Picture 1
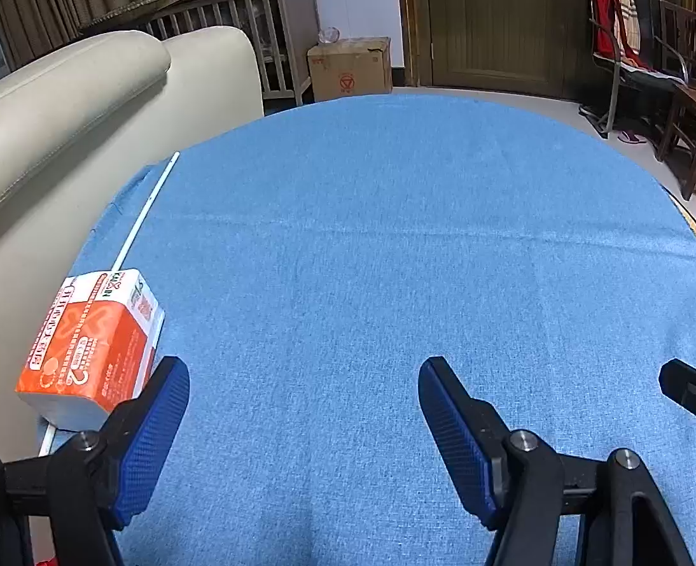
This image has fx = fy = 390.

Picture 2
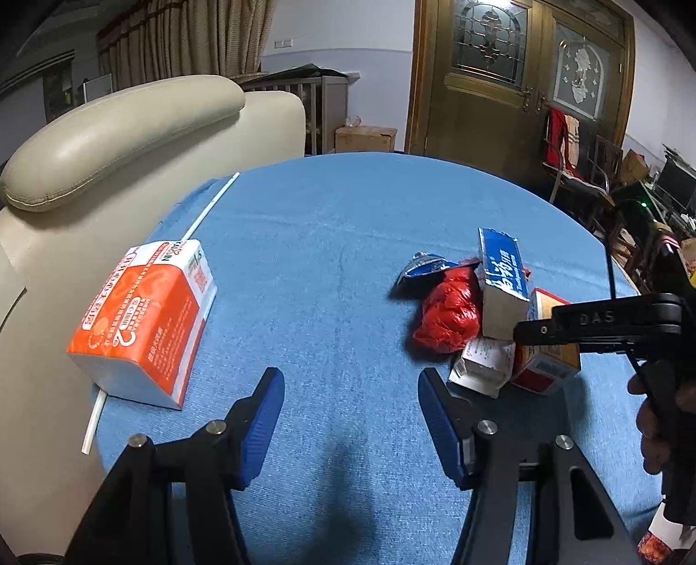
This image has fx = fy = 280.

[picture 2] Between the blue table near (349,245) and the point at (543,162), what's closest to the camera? The closer one is the blue table near (349,245).
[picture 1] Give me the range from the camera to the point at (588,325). 303 mm or so.
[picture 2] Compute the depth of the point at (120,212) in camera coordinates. Estimated at 293 mm.
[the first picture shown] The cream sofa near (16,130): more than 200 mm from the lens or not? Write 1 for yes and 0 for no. 1
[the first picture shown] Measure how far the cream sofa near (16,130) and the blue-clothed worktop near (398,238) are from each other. I'd say 446 mm.
